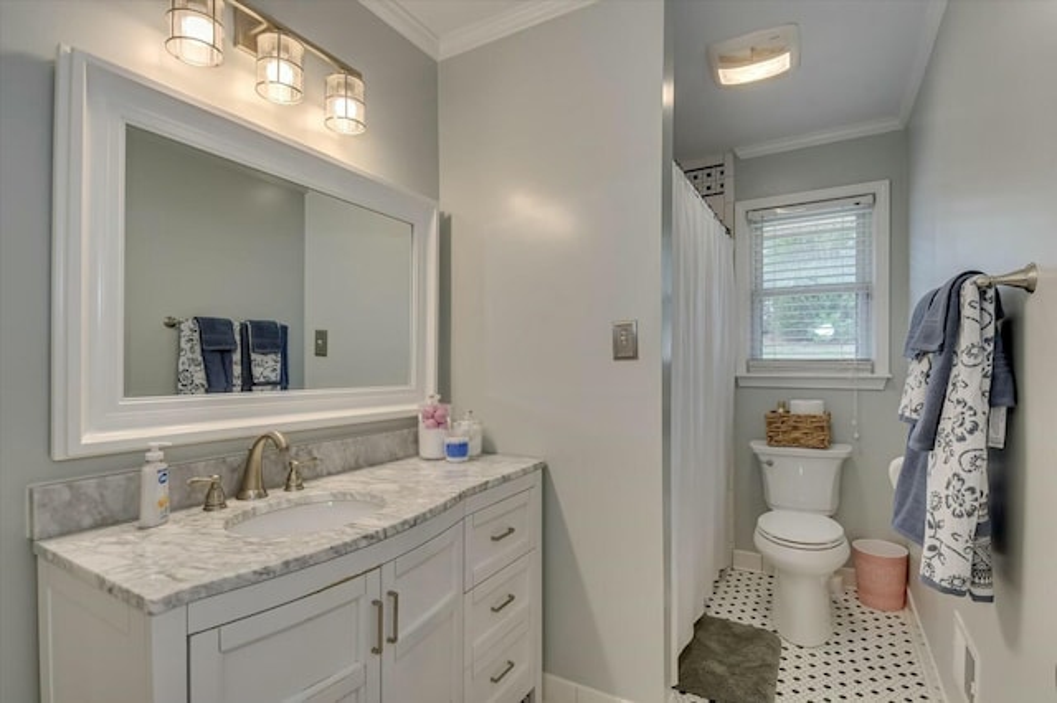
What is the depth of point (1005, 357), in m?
1.137
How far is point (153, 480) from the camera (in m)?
1.104
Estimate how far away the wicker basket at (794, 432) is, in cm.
273.8
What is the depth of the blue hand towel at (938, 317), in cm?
125.2
